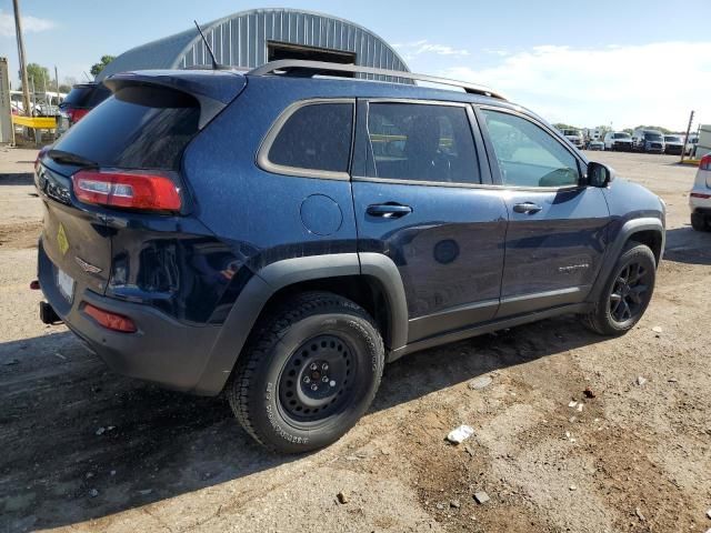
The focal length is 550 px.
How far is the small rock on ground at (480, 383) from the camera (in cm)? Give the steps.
Endpoints: (468, 387), (492, 378)
Actual size ≈ 16.9 cm
Apparent size = √((492 − 468)² + (387 − 378)²) = 26 px
Distance = focal length × actual size ÷ apparent size = 550 × 16.9 ÷ 26 = 357.5 cm
